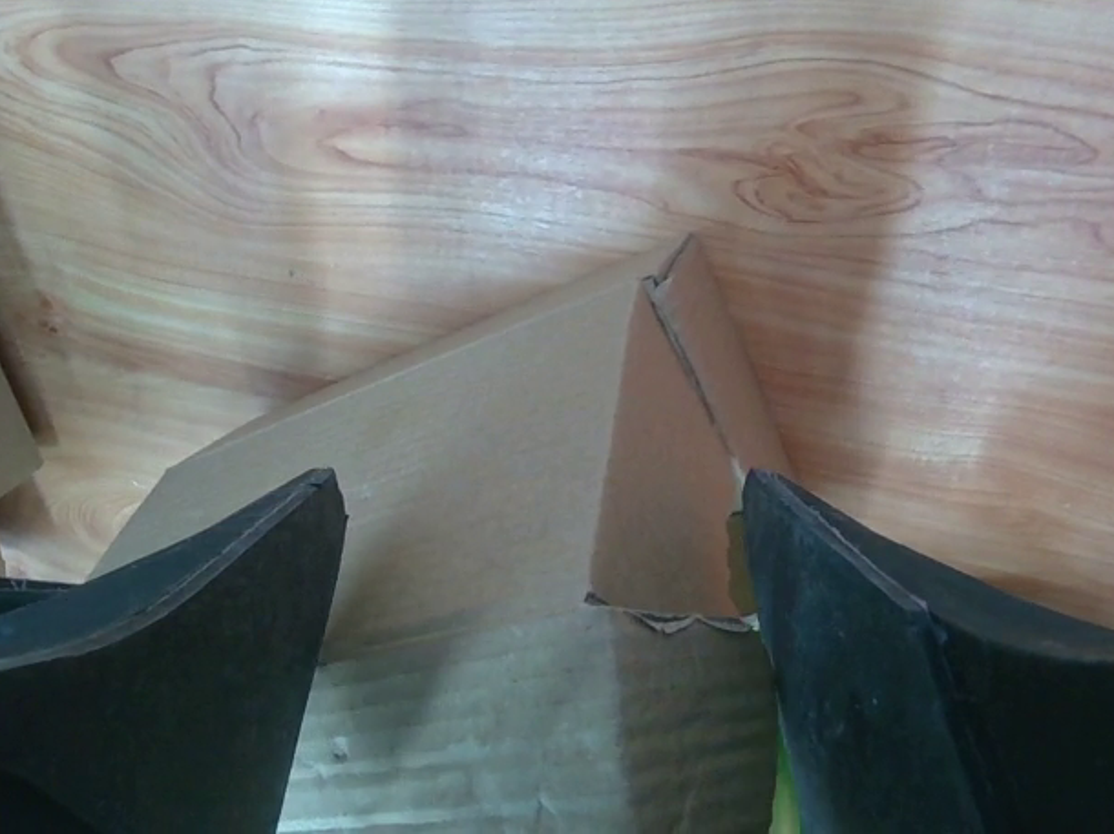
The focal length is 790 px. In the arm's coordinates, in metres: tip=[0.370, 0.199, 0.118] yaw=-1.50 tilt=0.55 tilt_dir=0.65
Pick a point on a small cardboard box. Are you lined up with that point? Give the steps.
Small cardboard box: at (535, 701)
Going straight down, the gripper lands at: (510, 486)
Offset right in the picture ≈ 0.019 m
Offset up in the picture ≈ -0.009 m
Picture right, in the arm's axes = (cos(yaw), sin(yaw)) = (cos(-1.50), sin(-1.50)) = (0.071, -0.997)
Picture up, in the arm's axes = (-sin(yaw), cos(yaw)) = (0.997, 0.071)
Move = offset right · picture right + offset up · picture up = 0.019 · (0.071, -0.997) + (-0.009) · (0.997, 0.071) = (-0.008, -0.020) m
Goal = tip + move = (0.370, 0.199) + (-0.008, -0.020) = (0.362, 0.179) m
Distance to move = √((-0.008)² + (-0.020)²) = 0.022 m
Lined up (within 0.02 m)? 0.022 ≥ 0.02, so no
